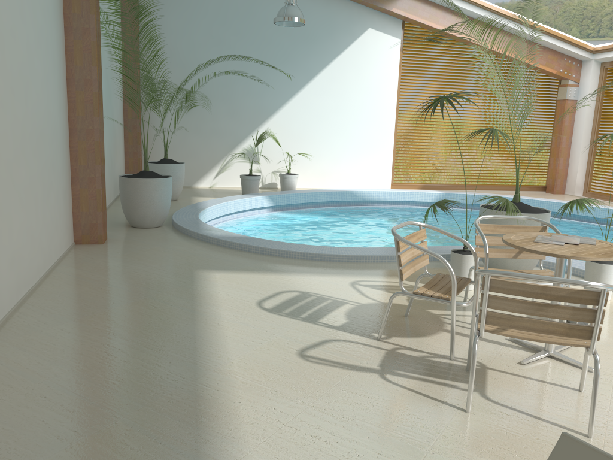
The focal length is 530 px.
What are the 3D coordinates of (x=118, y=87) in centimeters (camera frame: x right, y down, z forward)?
(-336, -255, 947)

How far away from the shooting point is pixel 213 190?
10.8 metres

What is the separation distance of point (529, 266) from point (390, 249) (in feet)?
4.60

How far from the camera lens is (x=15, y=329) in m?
3.40

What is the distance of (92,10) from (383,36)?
7355 mm

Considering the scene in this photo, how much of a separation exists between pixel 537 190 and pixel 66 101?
439 inches

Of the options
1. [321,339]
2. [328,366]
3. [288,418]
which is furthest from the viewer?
[321,339]

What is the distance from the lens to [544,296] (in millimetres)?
2479

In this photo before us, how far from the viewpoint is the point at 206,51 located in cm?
1063

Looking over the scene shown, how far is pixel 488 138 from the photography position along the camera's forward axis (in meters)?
4.18

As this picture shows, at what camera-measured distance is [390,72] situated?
11.5 m

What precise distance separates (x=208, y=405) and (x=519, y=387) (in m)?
1.67

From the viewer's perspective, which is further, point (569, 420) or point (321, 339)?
point (321, 339)

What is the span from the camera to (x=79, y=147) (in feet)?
18.2

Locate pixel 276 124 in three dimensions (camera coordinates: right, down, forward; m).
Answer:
(-0.64, -2.22, 11.21)

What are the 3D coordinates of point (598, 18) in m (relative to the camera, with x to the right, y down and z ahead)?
(8.83, -6.40, 16.07)

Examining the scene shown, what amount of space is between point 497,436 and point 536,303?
25.1 inches

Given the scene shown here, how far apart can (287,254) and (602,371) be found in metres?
3.14

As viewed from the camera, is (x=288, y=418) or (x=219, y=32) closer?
(x=288, y=418)

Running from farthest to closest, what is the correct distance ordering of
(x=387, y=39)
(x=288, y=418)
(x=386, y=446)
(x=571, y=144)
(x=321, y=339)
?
1. (x=571, y=144)
2. (x=387, y=39)
3. (x=321, y=339)
4. (x=288, y=418)
5. (x=386, y=446)

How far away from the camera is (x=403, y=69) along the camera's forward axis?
1203 cm

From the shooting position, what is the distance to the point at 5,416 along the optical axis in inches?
95.3

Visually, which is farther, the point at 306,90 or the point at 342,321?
the point at 306,90
